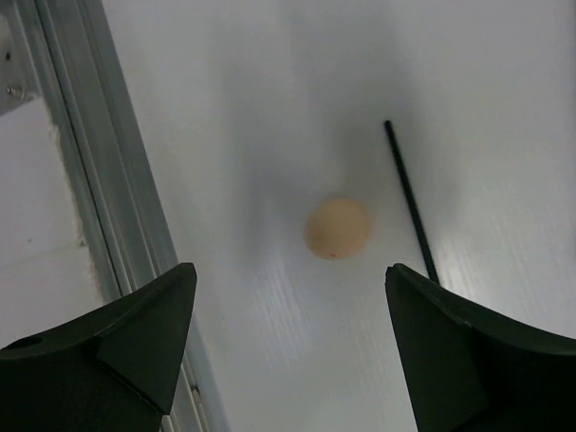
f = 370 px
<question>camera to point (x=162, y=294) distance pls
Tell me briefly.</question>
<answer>I'd say 0.113 m.</answer>
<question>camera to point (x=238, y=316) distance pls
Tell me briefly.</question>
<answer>I'd say 0.284 m.</answer>
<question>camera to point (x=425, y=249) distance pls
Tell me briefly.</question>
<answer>I'd say 0.240 m.</answer>
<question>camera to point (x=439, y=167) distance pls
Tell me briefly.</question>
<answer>I'd say 0.234 m.</answer>
